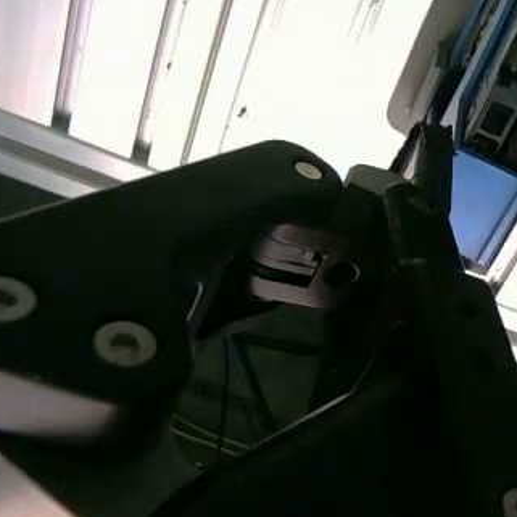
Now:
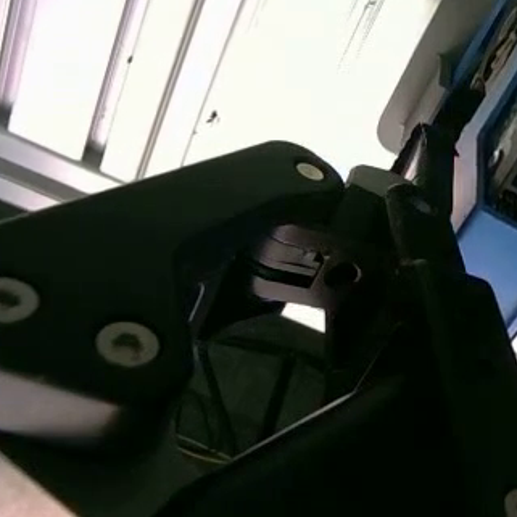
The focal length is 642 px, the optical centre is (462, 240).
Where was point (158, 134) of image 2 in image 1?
[196, 131]
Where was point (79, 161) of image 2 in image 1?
[130, 159]
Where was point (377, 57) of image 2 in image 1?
[383, 48]
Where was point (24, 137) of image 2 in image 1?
[83, 140]
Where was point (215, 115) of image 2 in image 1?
[244, 110]
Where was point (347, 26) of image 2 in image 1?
[354, 23]
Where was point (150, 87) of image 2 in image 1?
[187, 89]
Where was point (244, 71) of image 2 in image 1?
[267, 69]
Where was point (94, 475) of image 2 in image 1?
on the gripper
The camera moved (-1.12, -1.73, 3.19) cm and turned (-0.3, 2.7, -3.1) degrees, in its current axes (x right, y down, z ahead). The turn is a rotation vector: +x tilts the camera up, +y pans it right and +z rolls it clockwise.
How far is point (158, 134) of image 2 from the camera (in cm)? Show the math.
In image 1: (196, 131)
Lens distortion: small
With the camera's turn undone = (196, 131) rotated by (0.3, -2.7, 3.1) degrees = (166, 110)
Shift in y = 110 − 134 = -24 px
Pixels from centre = 110 − 240 = -130 px
Depth = (focal length × move down − pixels from centre × move ahead) ÷ shift = (642 × (-1.73) − (-130) × 3.19) ÷ (-24) = (-1110.66 − (-414.7)) ÷ (-24) = -695.96 ÷ (-24) = 29.0 cm
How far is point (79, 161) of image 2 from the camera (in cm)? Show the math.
In image 1: (130, 159)
Lens distortion: small
With the camera's turn undone = (130, 159) rotated by (0.3, -2.7, 3.1) degrees = (96, 134)
Shift in y = 134 − 161 = -27 px
Pixels from centre = 134 − 240 = -106 px
Depth = (focal length × move down − pixels from centre × move ahead) ÷ shift = (642 × (-1.73) − (-106) × 3.19) ÷ (-27) = (-1110.66 − (-338.14)) ÷ (-27) = -772.52 ÷ (-27) = 28.6 cm
